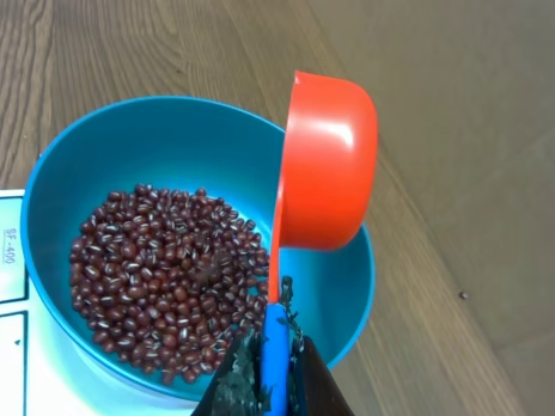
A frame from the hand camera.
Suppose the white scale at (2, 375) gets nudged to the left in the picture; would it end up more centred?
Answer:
no
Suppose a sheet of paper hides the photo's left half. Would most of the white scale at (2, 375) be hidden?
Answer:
yes
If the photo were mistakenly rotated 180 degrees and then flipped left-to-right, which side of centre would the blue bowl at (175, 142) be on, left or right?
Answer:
left
